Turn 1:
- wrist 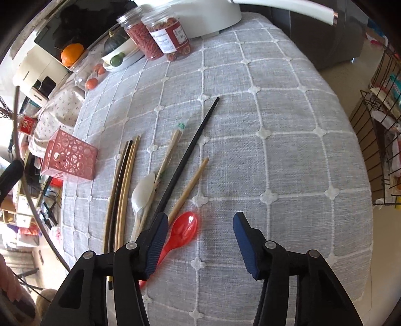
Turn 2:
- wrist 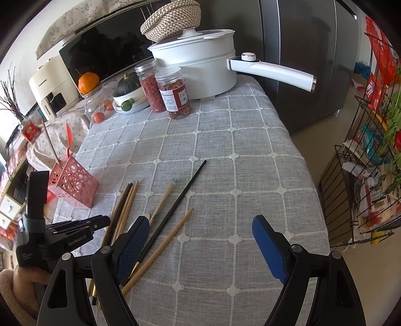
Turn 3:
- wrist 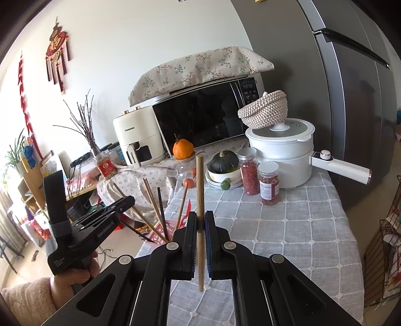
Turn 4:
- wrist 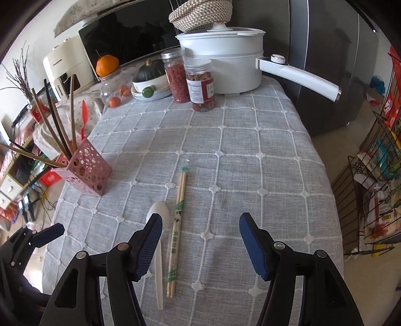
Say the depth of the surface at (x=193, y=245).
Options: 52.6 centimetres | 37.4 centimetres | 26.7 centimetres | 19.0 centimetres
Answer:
19.0 centimetres
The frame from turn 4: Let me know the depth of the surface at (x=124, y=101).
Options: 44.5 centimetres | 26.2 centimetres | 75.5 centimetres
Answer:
44.5 centimetres
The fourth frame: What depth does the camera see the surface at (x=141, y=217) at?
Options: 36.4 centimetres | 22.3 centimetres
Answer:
22.3 centimetres
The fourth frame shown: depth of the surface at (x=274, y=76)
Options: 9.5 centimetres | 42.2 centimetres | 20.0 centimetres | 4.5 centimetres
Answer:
42.2 centimetres
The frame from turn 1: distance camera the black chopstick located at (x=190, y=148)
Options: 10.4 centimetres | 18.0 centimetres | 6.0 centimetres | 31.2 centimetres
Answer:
18.0 centimetres
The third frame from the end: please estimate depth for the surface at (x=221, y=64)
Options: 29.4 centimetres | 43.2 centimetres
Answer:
29.4 centimetres
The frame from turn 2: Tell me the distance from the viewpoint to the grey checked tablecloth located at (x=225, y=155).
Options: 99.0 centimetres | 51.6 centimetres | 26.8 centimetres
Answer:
26.8 centimetres
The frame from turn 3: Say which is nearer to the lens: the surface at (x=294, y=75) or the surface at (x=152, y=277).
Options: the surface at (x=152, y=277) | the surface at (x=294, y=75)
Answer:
the surface at (x=152, y=277)
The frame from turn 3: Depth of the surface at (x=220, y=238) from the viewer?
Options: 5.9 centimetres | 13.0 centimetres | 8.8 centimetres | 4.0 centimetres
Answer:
8.8 centimetres
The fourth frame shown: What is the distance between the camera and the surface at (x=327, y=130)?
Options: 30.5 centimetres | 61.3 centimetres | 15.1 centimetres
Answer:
61.3 centimetres
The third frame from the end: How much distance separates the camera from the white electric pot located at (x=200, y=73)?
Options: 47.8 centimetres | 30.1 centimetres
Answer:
30.1 centimetres
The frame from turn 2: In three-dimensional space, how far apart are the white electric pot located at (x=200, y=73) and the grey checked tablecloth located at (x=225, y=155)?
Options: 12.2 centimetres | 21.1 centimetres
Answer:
21.1 centimetres
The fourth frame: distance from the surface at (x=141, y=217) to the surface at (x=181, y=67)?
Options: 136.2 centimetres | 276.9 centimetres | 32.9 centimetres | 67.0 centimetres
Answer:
32.9 centimetres
